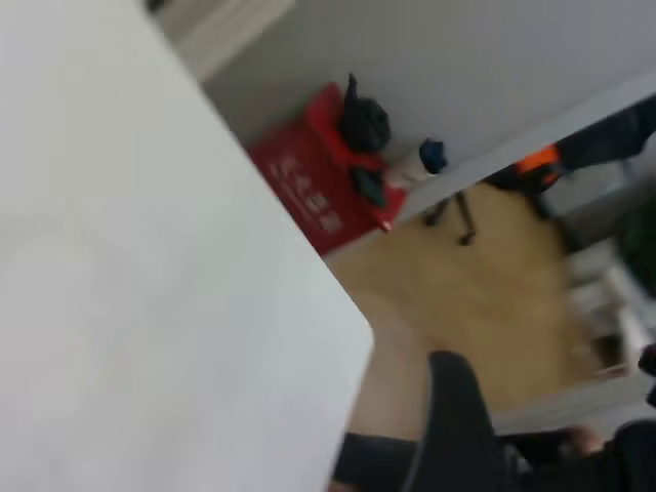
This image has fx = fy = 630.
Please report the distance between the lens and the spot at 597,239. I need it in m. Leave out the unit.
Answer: 5.70
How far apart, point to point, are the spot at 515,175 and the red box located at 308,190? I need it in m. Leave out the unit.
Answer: 2.12
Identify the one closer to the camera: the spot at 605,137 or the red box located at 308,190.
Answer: red box located at 308,190
